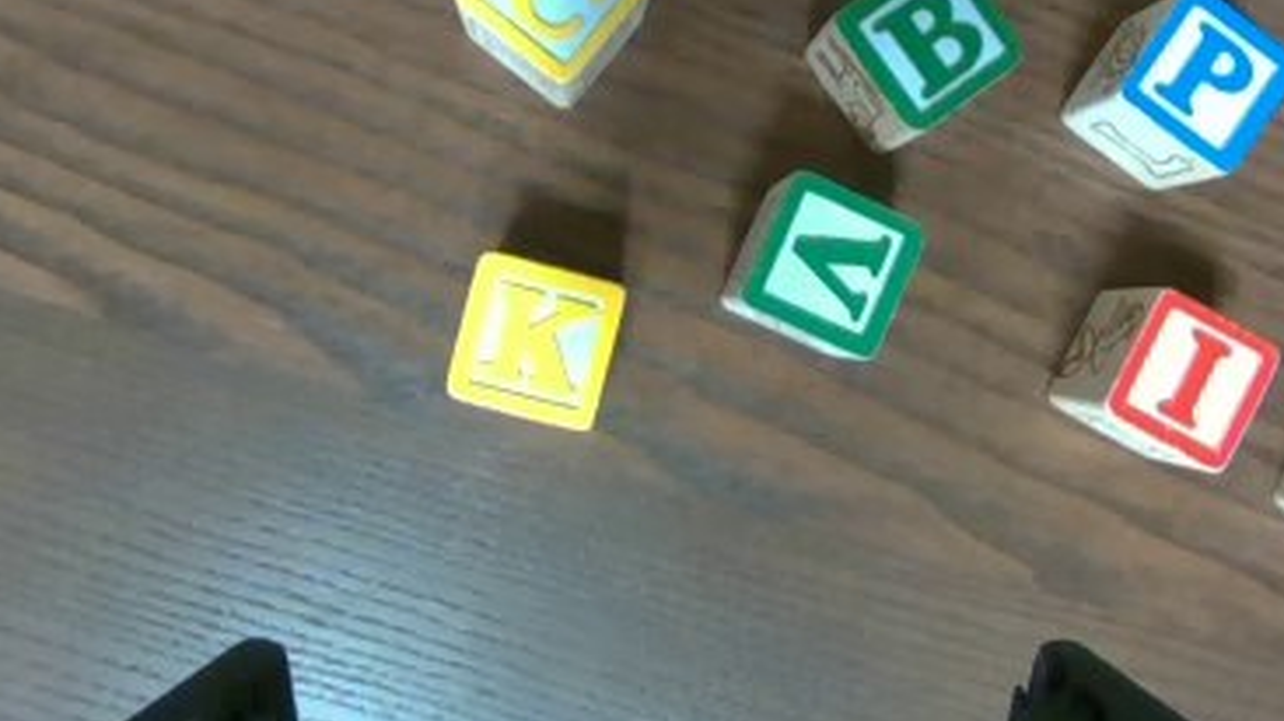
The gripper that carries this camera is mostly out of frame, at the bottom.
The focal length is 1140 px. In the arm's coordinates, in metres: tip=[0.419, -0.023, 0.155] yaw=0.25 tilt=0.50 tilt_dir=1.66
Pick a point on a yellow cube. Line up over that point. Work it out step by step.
Yellow cube: at (544, 316)
Going straight down, the gripper lands at: (578, 484)
Offset right in the picture ≈ -0.008 m
Offset up in the picture ≈ 0.037 m
Picture right, in the arm's axes = (cos(yaw), sin(yaw)) = (cos(0.25), sin(0.25)) = (0.969, 0.247)
Picture up, in the arm's axes = (-sin(yaw), cos(yaw)) = (-0.247, 0.969)
Move = offset right × picture right + offset up × picture up = -0.008 × (0.969, 0.247) + 0.037 × (-0.247, 0.969) = (-0.017, 0.034) m
Goal = tip + move = (0.419, -0.023) + (-0.017, 0.034) = (0.402, 0.011) m
Length of the move = √((-0.017)² + 0.034²) = 0.038 m
Lined up before moving (within 0.02 m)? 0.038 ≥ 0.02, so no
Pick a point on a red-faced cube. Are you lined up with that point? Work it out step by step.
Red-faced cube: at (1166, 372)
Going straight down, the gripper lands at: (578, 484)
Offset right in the picture ≈ 0.120 m
Offset up in the picture ≈ 0.027 m
Picture right, in the arm's axes = (cos(yaw), sin(yaw)) = (cos(0.25), sin(0.25)) = (0.969, 0.247)
Picture up, in the arm's axes = (-sin(yaw), cos(yaw)) = (-0.247, 0.969)
Move = offset right × picture right + offset up × picture up = 0.120 × (0.969, 0.247) + 0.027 × (-0.247, 0.969) = (0.110, 0.056) m
Goal = tip + move = (0.419, -0.023) + (0.110, 0.056) = (0.529, 0.033) m
Length of the move = √(0.110² + 0.056²) = 0.123 m
Lined up (within 0.02 m)? 0.123 ≥ 0.02, so no
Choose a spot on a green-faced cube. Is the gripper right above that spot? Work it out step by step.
Green-faced cube: at (830, 250)
Going straight down, the gripper lands at: (578, 484)
Offset right in the picture ≈ 0.049 m
Offset up in the picture ≈ 0.051 m
Picture right, in the arm's axes = (cos(yaw), sin(yaw)) = (cos(0.25), sin(0.25)) = (0.969, 0.247)
Picture up, in the arm's axes = (-sin(yaw), cos(yaw)) = (-0.247, 0.969)
Move = offset right × picture right + offset up × picture up = 0.049 × (0.969, 0.247) + 0.051 × (-0.247, 0.969) = (0.035, 0.062) m
Goal = tip + move = (0.419, -0.023) + (0.035, 0.062) = (0.454, 0.039) m
Length of the move = √(0.035² + 0.062²) = 0.071 m
Lined up (within 0.02 m)? 0.071 ≥ 0.02, so no
